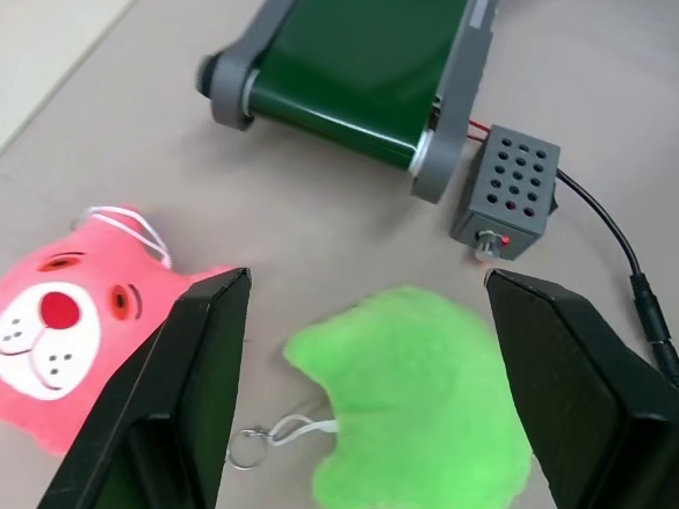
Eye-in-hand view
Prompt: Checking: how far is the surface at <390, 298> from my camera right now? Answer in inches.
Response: 7.7 in

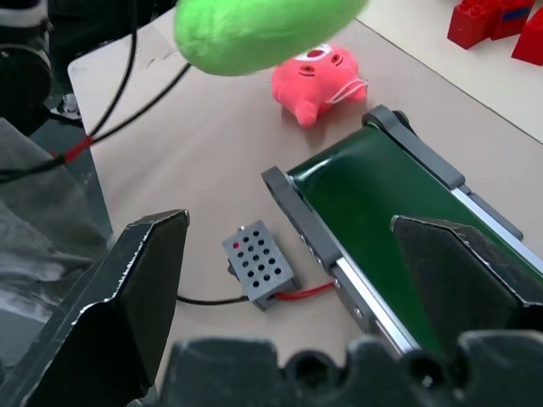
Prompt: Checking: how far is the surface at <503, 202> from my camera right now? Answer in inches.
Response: 10.8 in

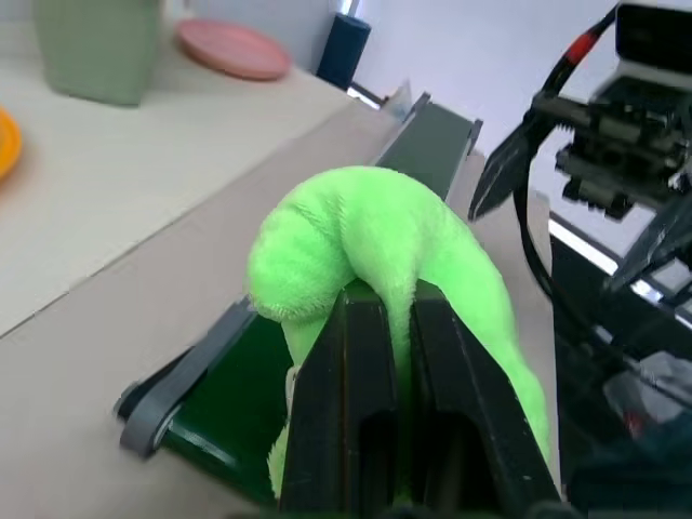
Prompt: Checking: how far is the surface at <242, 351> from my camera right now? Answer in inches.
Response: 9.2 in

